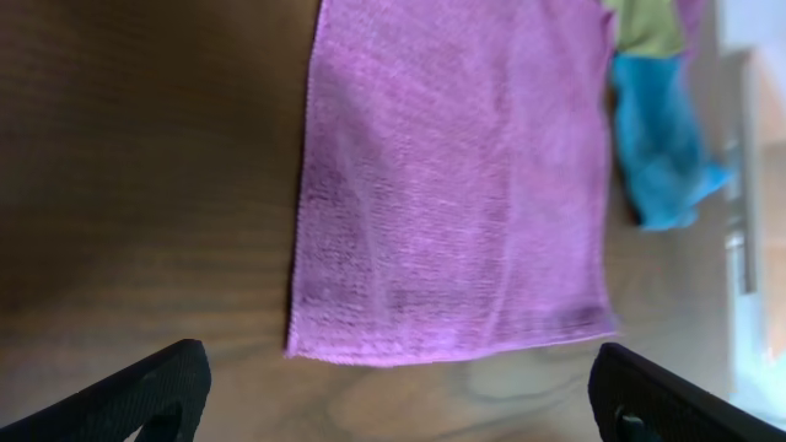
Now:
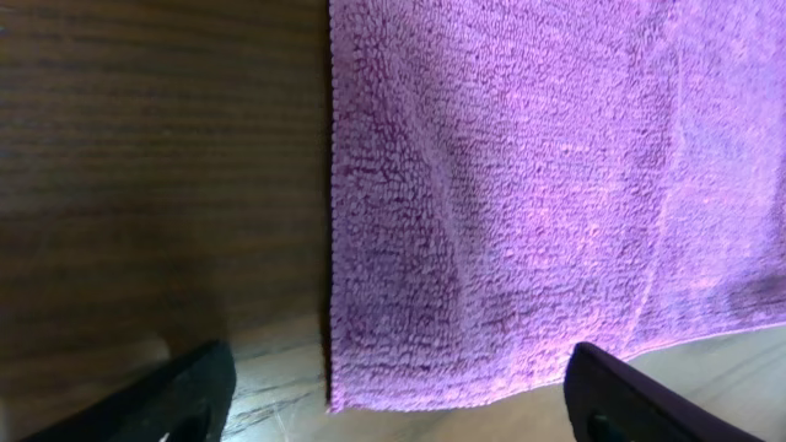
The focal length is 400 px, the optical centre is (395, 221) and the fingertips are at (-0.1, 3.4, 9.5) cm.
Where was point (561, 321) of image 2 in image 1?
[441, 313]
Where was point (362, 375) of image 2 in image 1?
[311, 325]
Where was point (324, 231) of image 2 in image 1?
[292, 234]
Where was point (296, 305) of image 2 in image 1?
[270, 281]
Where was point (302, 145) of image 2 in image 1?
[283, 180]
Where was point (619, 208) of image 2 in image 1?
[479, 245]
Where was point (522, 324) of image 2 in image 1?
[414, 311]
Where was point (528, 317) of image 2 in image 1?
[418, 307]
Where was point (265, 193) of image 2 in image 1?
[260, 206]
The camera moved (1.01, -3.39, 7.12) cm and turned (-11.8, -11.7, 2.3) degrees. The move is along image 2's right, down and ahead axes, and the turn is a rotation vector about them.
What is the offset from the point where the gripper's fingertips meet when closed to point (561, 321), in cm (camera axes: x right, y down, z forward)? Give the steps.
In image 1: (441, 313)
Lens distortion: small
Corrected for the turn = (441, 313) rotated by (11.8, 11.7, -2.3) degrees = (527, 227)
Parallax in y = 227 - 321 = -94 px
Pixels from centre = 227 - 221 = 6 px
Depth = (focal length * move down - pixels from centre * move ahead) / parallax = (400 * (-3.39) - 6 * 7.12) / (-94) = (-1356 - 42.72) / (-94) = -1398.72 / (-94) = 14.9 cm
Right of the camera = (x - centre x) * depth / focal length = (561 - 395) * 14.9 / 400 = 6.2 cm
Down from the camera = (y - centre y) * depth / focal length = (321 - 221) * 14.9 / 400 = 3.7 cm
From the fingertips = (right, down, depth) - fingertips = (6.2, 3.7, 14.9) - (-0.1, 3.4, 9.5) = (6.3, 0.3, 5.4) cm
Between the fingers? no
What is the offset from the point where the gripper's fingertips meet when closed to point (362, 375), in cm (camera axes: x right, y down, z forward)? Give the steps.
In image 1: (311, 325)
Lens distortion: small
Corrected for the turn = (311, 325) rotated by (11.8, 11.7, -2.3) degrees = (398, 240)
Parallax in y = 240 - 375 = -135 px
Pixels from centre = 240 - 221 = 19 px
Depth = (focal length * move down - pixels from centre * move ahead) / parallax = (400 * (-3.39) - 19 * 7.12) / (-135) = (-1356 - 135.28) / (-135) = -1491.28 / (-135) = 11.0 cm
Right of the camera = (x - centre x) * depth / focal length = (362 - 395) * 11.0 / 400 = -0.9 cm
Down from the camera = (y - centre y) * depth / focal length = (375 - 221) * 11.0 / 400 = 4.2 cm
From the fingertips = (right, down, depth) - fingertips = (-0.9, 4.2, 11.0) - (-0.1, 3.4, 9.5) = (-0.8, 0.8, 1.5) cm
Between the fingers? maybe
